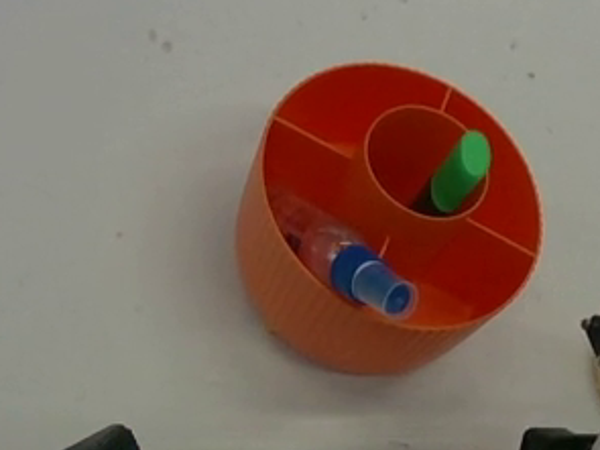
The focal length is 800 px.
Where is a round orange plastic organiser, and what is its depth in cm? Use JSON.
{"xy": [389, 117], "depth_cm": 36.9}
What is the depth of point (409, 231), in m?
0.36
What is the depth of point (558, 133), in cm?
57.5
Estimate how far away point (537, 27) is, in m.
0.61
